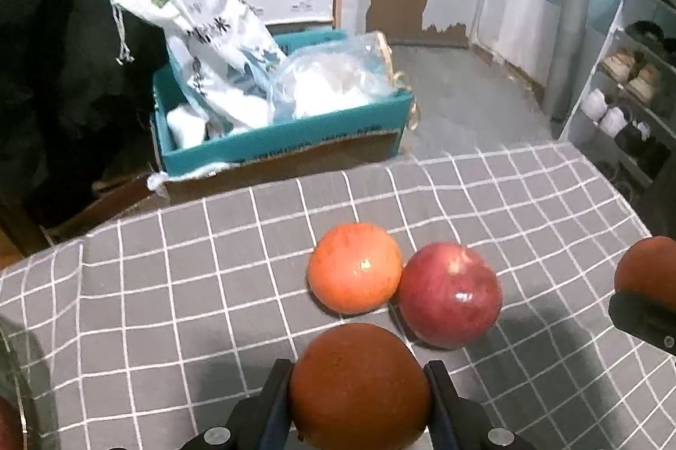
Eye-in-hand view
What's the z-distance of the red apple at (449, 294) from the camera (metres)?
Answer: Looking through the camera, the red apple at (449, 294) is about 0.217 m away.
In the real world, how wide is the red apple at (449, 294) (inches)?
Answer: A grasp on the red apple at (449, 294) requires a jaw opening of about 2.8 in.
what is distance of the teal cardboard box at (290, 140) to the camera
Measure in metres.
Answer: The teal cardboard box at (290, 140) has a depth from the camera of 0.424 m.
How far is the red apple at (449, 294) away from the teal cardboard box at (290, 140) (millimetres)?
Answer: Measured point to point, the red apple at (449, 294) and the teal cardboard box at (290, 140) are 312 mm apart.
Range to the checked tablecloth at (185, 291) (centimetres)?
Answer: In this image, the depth of the checked tablecloth at (185, 291) is roughly 25.3 cm.
